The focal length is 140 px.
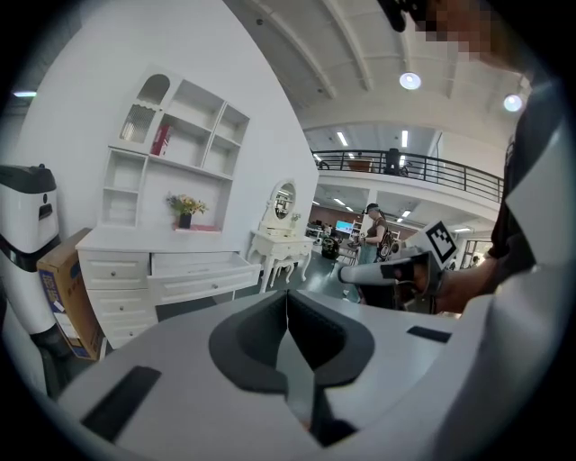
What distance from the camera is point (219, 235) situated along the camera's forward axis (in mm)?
1143

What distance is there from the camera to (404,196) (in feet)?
10.152

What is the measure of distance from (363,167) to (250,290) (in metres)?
4.715

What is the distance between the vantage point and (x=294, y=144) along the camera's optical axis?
6.462ft

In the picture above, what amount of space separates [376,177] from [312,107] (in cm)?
412.0

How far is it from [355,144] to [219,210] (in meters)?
6.356

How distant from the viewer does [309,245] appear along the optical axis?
212.1 centimetres

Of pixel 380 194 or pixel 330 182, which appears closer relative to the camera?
pixel 380 194

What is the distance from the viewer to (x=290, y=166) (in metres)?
2.023

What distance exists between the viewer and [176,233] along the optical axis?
0.861 metres

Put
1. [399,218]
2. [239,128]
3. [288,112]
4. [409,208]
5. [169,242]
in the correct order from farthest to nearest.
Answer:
[399,218]
[409,208]
[288,112]
[239,128]
[169,242]

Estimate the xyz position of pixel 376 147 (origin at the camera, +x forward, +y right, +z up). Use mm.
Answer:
(4665, 3790, 3401)

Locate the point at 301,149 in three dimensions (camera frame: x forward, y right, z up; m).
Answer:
(2.139, 0.249, 1.327)

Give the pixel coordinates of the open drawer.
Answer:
[206,267]

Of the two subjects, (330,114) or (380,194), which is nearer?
(380,194)

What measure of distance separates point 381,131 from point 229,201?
240.50 inches

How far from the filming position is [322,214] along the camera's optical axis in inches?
253.69

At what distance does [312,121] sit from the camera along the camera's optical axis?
15.228 feet
